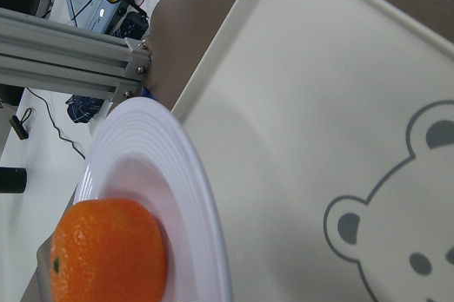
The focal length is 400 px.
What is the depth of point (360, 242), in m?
0.220
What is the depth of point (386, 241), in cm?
20.9
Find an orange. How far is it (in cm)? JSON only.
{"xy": [107, 253], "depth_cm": 18.7}
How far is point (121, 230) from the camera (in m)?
0.196
